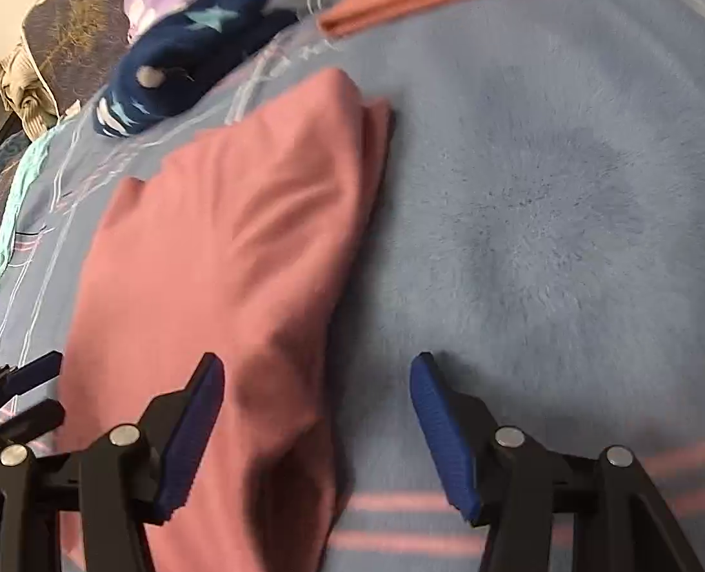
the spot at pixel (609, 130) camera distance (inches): 4.2
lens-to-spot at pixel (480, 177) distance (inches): 5.2
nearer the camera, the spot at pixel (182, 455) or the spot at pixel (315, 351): spot at pixel (182, 455)
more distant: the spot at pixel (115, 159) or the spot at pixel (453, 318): spot at pixel (115, 159)
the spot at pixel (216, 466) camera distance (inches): 5.0
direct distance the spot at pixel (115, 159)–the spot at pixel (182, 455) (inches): 17.3
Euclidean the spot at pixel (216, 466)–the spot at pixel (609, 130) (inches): 7.0
